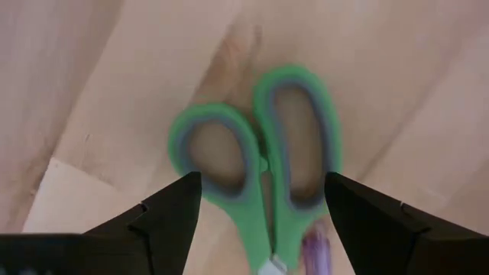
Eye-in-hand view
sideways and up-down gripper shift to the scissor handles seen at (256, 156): 0.4 cm left; 0.8 cm up
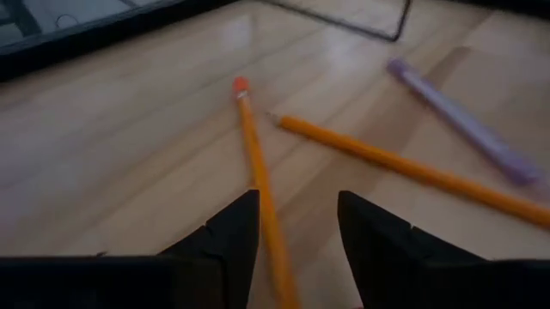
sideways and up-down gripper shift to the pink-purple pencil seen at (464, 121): 10.6 cm right; 1.8 cm up
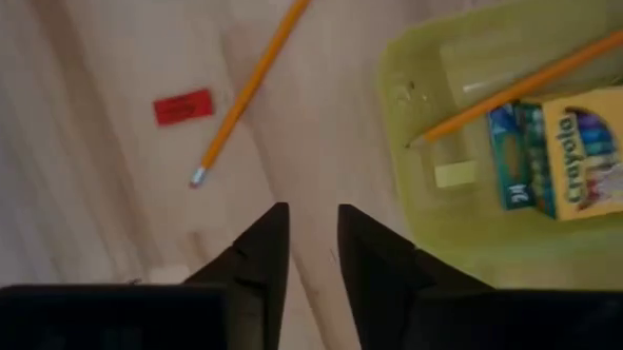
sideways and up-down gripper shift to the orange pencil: 3.5 cm left; 2.8 cm up
